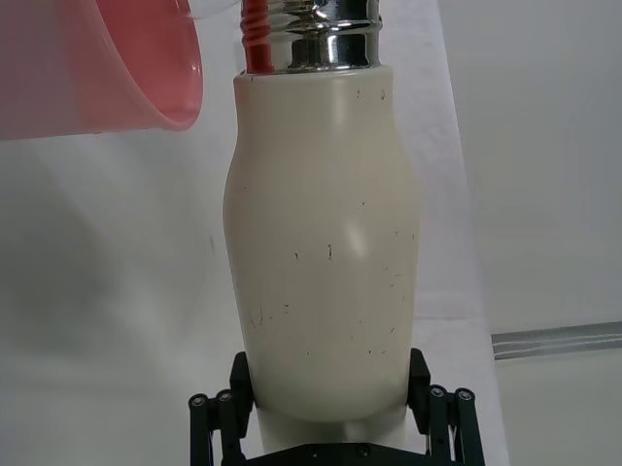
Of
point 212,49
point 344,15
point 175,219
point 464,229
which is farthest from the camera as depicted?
point 464,229

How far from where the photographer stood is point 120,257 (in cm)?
20.9

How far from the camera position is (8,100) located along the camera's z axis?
9.6 centimetres

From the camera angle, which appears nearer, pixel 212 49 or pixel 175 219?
pixel 175 219

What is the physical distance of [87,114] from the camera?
10.4 cm

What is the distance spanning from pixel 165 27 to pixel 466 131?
643 millimetres

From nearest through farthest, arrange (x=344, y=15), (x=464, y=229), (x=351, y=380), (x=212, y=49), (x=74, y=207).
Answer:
1. (x=344, y=15)
2. (x=351, y=380)
3. (x=74, y=207)
4. (x=212, y=49)
5. (x=464, y=229)

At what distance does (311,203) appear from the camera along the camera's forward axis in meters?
0.111

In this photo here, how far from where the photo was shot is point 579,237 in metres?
0.673

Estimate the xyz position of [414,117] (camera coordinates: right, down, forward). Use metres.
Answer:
(0.140, -0.170, 0.536)

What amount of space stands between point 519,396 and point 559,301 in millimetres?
186

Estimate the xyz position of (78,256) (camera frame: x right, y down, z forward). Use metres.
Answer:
(-0.111, 0.008, 0.178)

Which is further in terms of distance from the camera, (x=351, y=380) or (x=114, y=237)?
(x=114, y=237)

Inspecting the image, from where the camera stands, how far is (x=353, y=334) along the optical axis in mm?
131

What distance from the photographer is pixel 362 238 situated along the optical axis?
0.380ft

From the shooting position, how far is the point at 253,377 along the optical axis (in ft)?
0.502

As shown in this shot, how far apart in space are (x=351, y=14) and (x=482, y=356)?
1.700 ft

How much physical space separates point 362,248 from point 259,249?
3.3 centimetres

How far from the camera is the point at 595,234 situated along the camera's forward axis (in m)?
0.673

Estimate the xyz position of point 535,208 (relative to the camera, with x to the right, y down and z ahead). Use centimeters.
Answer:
(39.2, -5.5, 67.4)

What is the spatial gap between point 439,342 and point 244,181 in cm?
47.5

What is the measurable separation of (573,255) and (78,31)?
787mm
